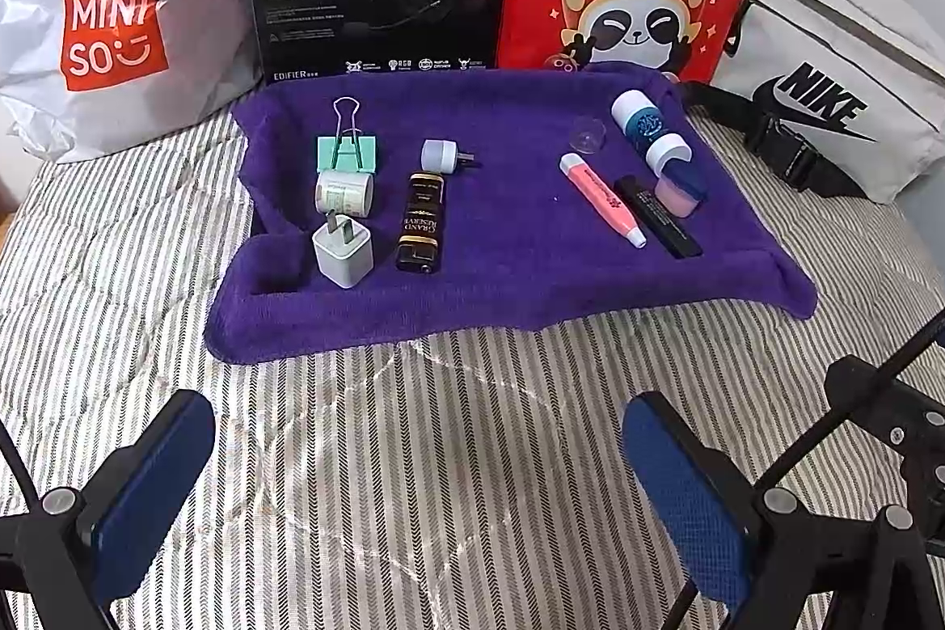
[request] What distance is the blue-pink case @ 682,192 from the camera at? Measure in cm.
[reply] 31.2
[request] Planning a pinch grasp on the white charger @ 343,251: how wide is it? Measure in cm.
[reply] 3.9
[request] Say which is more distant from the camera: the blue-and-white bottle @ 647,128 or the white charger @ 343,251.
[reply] blue-and-white bottle
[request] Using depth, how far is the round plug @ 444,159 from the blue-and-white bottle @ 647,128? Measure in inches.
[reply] 6.5
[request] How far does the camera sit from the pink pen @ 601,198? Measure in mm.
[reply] 322
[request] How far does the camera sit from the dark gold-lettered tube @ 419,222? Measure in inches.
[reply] 12.0
